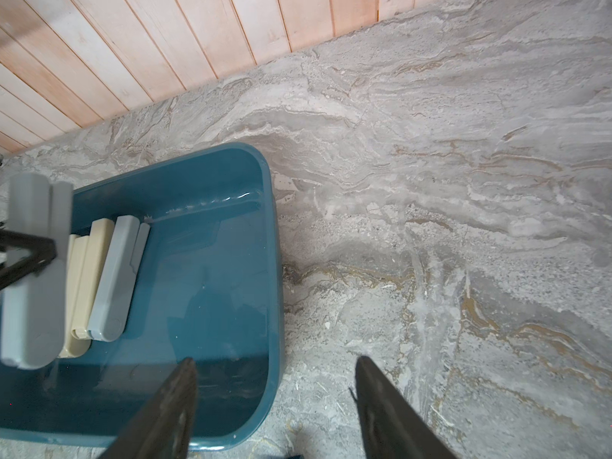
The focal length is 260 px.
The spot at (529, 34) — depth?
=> 30.6 cm
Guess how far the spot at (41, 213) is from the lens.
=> 18.3 cm
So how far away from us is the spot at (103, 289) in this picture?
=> 28.6 cm
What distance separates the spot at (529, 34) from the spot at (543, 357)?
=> 30.7 cm
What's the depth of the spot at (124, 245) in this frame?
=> 30.3 cm
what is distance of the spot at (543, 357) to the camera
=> 21.3 cm
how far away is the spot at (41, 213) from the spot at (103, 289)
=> 13.4 cm
